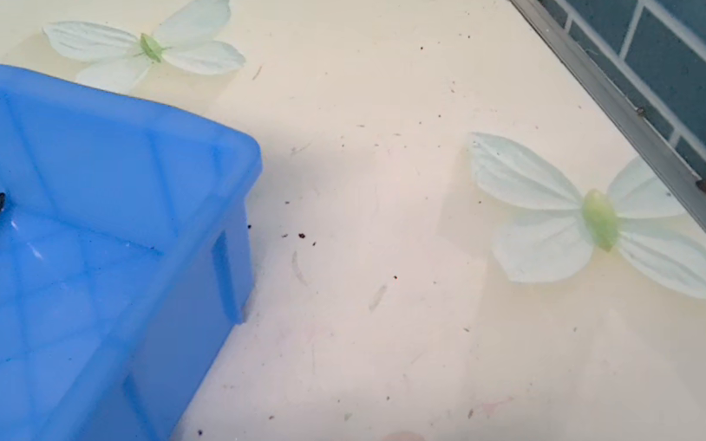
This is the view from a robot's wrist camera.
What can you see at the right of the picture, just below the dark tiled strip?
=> A pale, four-winged shape with a green centre
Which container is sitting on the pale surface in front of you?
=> A blue plastic bin
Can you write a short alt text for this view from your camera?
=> Part of a container stands on a cream surface scattered with dark specks and decorated with pale motifs.
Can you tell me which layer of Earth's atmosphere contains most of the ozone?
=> The stratosphere
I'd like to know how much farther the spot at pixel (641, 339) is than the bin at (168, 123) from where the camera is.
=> By about 1.1 inches.
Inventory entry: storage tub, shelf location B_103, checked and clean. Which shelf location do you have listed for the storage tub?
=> The storage tub is listed at shelf location B_103.
